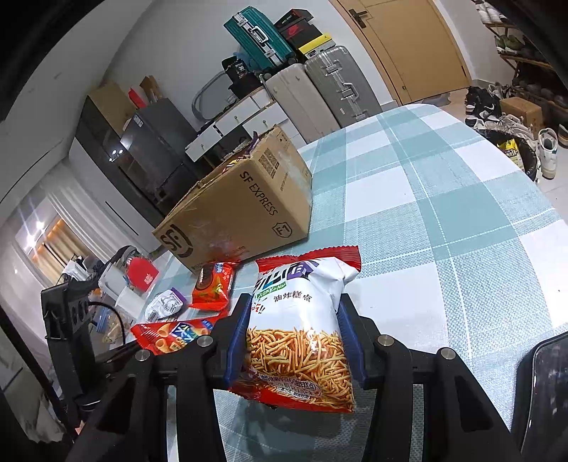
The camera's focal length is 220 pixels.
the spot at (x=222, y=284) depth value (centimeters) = 24.0
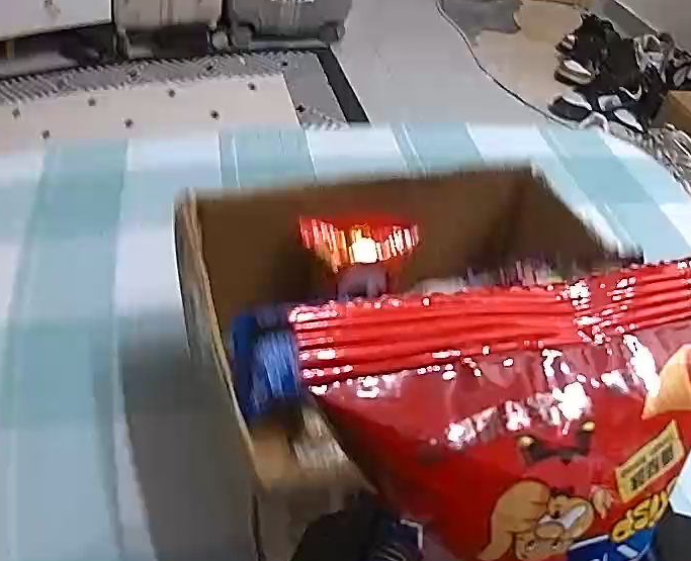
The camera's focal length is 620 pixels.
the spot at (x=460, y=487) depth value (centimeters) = 6.9
